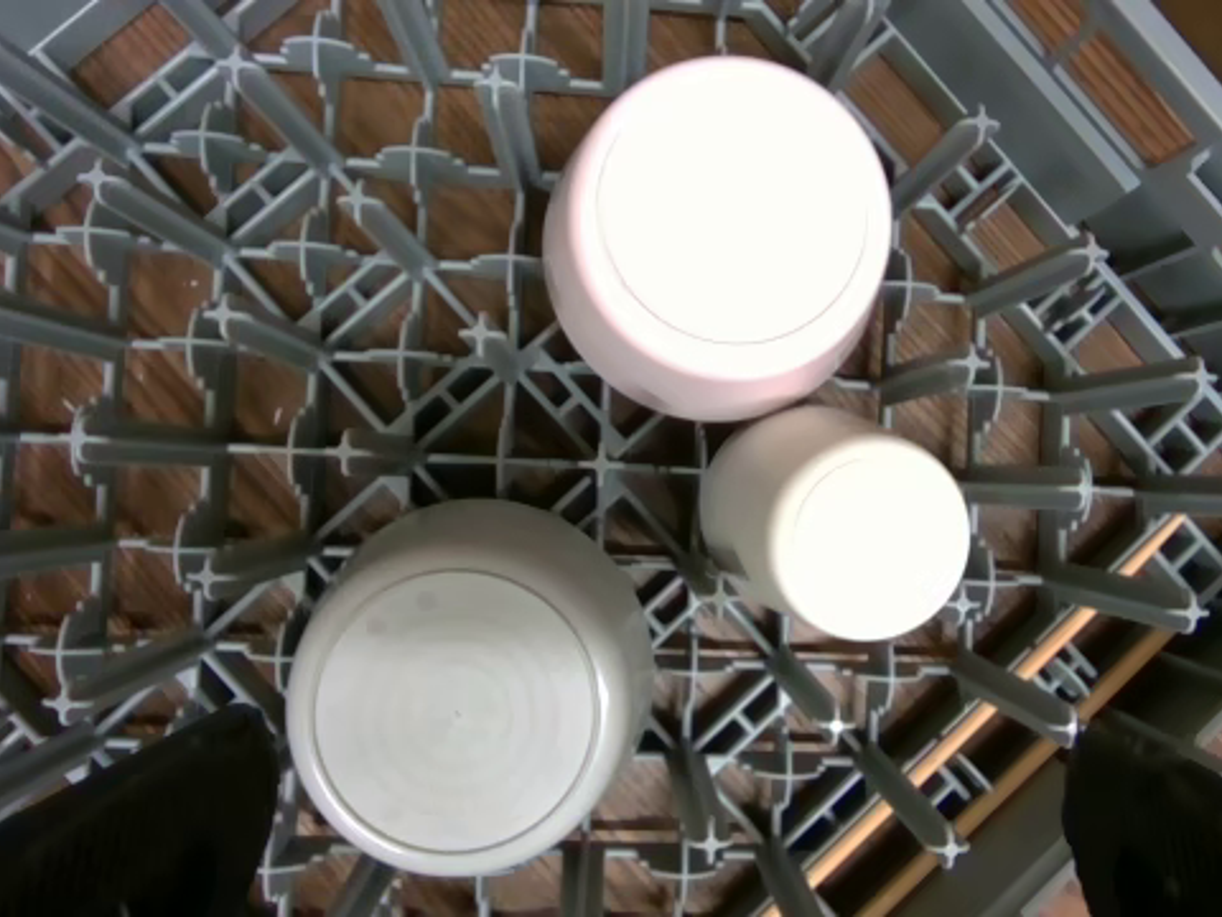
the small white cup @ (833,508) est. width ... 6 cm
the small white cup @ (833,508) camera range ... 22 cm
